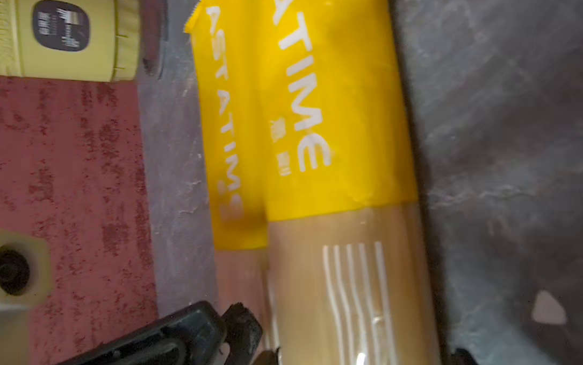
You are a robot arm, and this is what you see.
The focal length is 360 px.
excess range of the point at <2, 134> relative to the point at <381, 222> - 42.2 centimeters
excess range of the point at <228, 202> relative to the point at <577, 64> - 13.7 centimeters
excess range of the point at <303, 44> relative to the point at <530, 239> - 4.1 centimeters
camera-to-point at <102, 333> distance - 54.7 centimeters
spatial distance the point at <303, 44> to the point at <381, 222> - 6.6 centimeters
